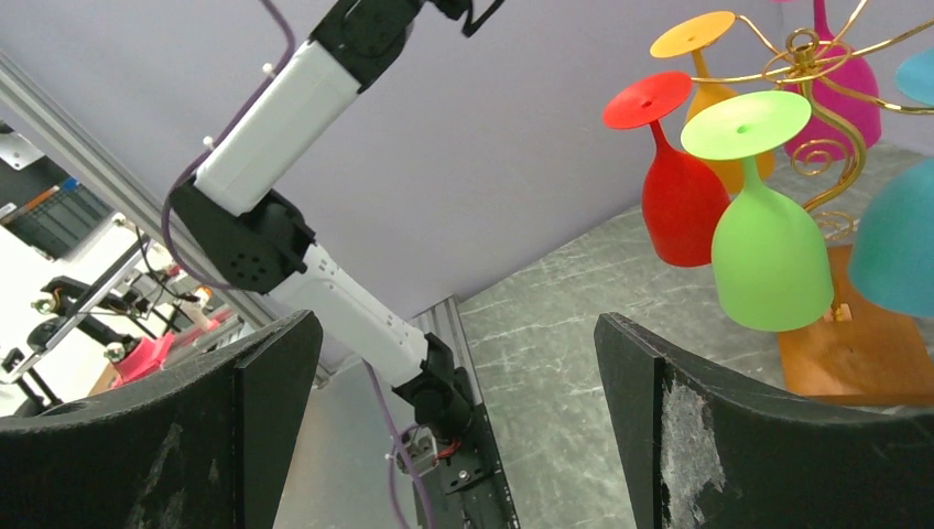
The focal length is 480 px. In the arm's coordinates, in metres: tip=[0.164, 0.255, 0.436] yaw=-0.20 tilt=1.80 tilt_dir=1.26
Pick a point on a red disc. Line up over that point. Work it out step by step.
Red disc: pixel (650, 99)
Spot straight below the gripper: below the picture
Error right in the picture ≈ 0.128 m
Error up in the picture ≈ 0.292 m
Picture right, in the arm's axes = (cos(yaw), sin(yaw)) = (cos(-0.20), sin(-0.20)) = (0.980, -0.199)
Picture up, in the arm's axes = (-sin(yaw), cos(yaw)) = (0.199, 0.980)
Move = error right · picture right + error up · picture up = 0.128 · (0.980, -0.199) + 0.292 · (0.199, 0.980) = (0.184, 0.261) m
Target = tip + move = (0.164, 0.255) + (0.184, 0.261) = (0.348, 0.516) m
Distance to move = √(0.184² + 0.261²) = 0.319 m
Lined up before moving (within 0.02 m)? 0.319 ≥ 0.02, so no
